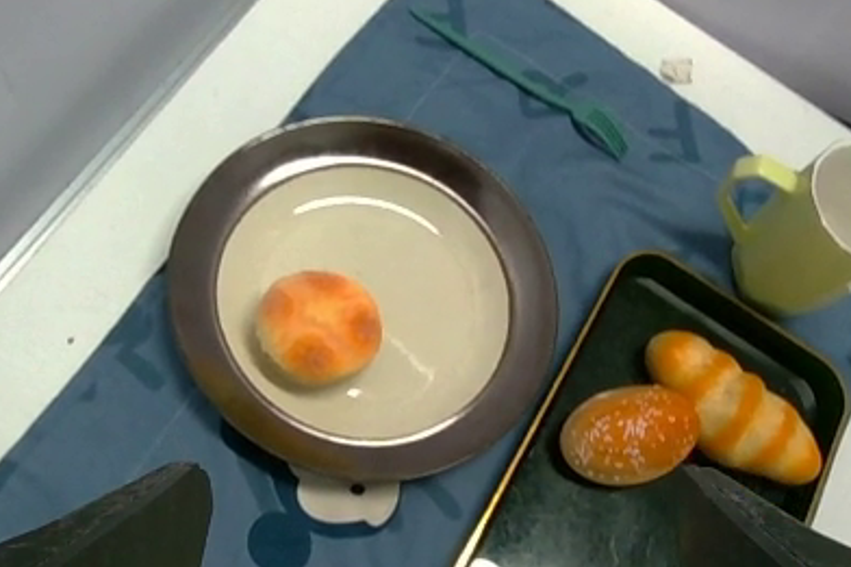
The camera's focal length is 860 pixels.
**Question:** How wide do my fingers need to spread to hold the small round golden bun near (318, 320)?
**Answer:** approximately 2.6 in

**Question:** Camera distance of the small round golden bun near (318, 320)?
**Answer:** approximately 18.0 in

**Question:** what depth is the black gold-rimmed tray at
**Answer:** approximately 19.6 in

